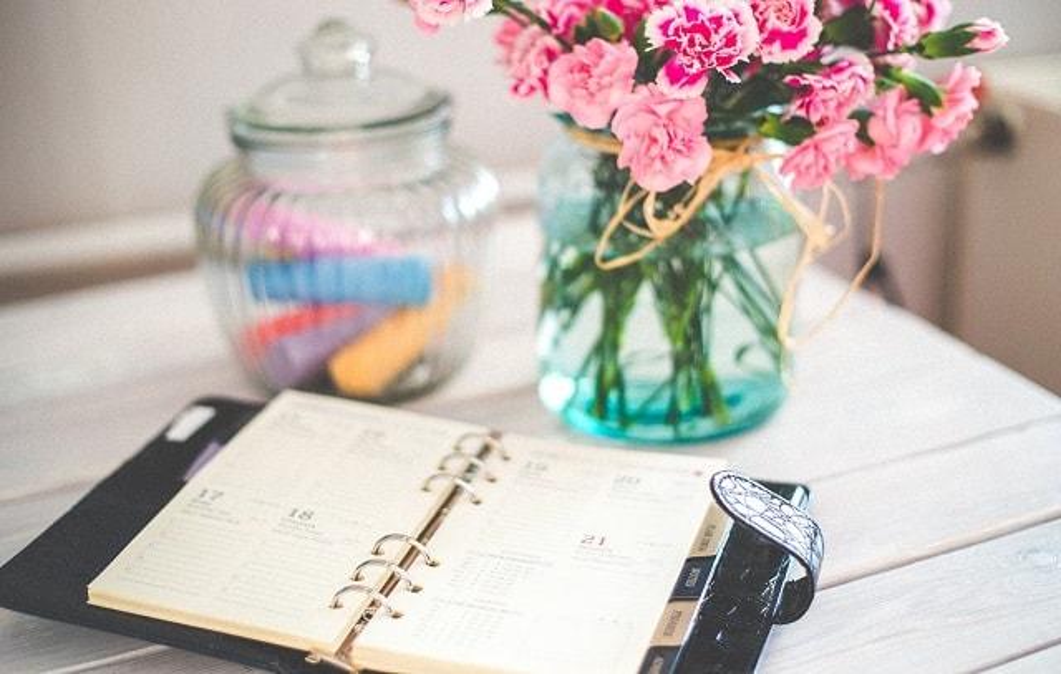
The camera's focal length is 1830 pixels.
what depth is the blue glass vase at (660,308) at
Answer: around 794 millimeters
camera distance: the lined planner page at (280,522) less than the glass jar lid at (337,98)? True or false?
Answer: true
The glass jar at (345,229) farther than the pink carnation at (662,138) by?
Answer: around 159 millimeters
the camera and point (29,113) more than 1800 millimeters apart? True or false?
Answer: false
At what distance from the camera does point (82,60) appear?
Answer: around 1033 millimeters
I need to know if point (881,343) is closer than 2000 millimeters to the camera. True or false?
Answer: true
